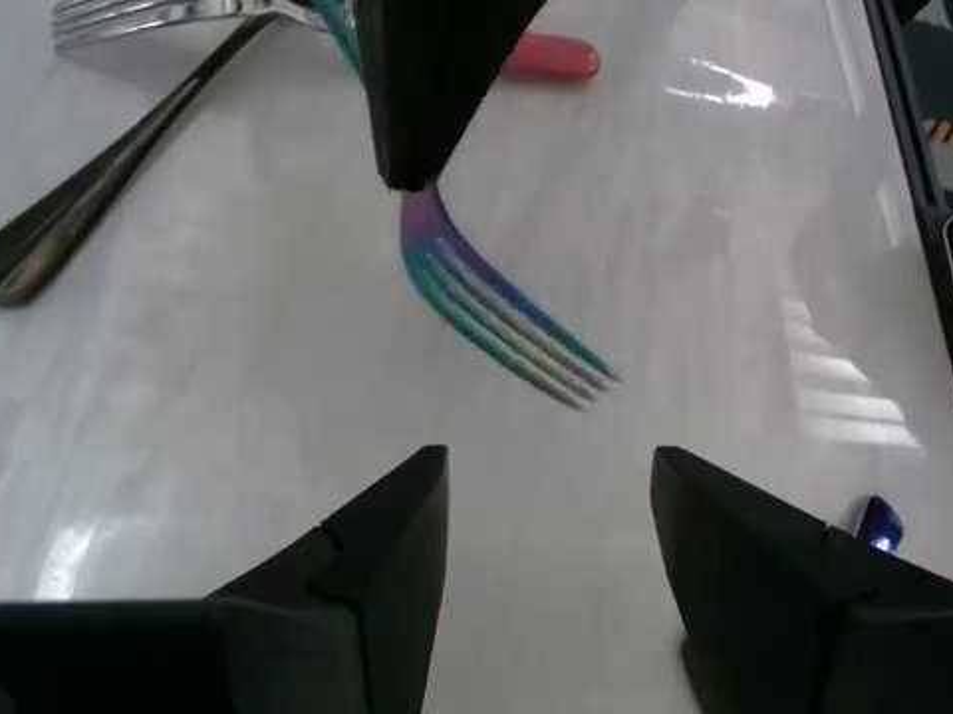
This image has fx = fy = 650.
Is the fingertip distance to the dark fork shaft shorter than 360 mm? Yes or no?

Yes

